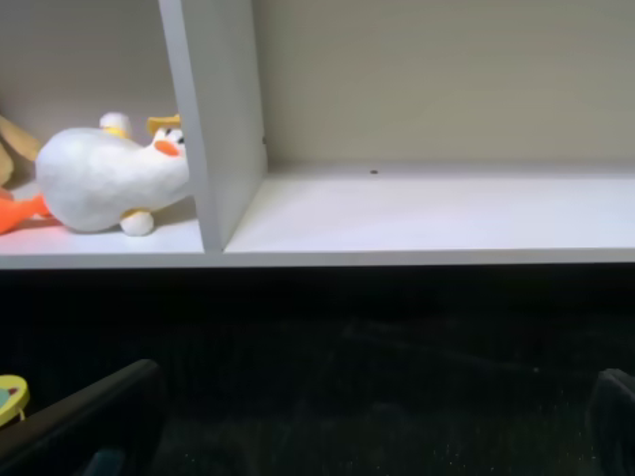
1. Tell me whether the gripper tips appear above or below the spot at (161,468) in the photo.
Above.
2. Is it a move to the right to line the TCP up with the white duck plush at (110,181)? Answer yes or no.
no
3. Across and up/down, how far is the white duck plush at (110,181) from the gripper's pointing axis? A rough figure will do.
19 cm to the left, 4 cm down.
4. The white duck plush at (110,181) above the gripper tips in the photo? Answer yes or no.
Yes.
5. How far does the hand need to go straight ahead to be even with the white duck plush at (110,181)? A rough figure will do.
Approx. 21 cm.
